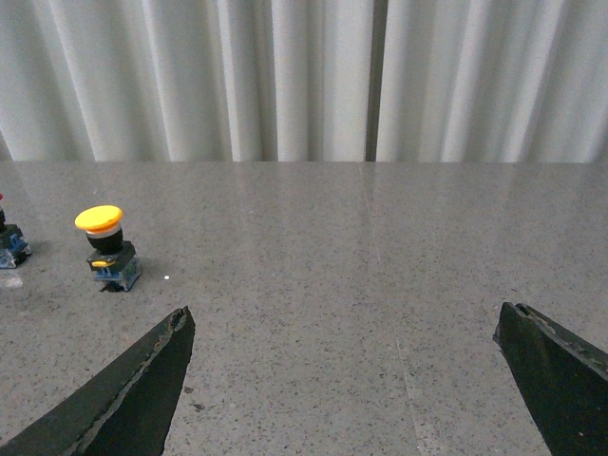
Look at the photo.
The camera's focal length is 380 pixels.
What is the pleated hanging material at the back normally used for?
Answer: It looks like a curtain, which is normally used to cover a window or screen off an area.
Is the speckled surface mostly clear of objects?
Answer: Yes, mostly clear.
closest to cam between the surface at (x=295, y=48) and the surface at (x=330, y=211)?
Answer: the surface at (x=330, y=211)
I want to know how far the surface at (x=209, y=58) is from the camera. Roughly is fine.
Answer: around 64 cm
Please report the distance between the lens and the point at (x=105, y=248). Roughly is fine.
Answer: around 34 cm
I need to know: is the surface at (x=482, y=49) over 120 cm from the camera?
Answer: no
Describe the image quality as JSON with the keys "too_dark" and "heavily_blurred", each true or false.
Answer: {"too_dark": false, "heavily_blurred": false}
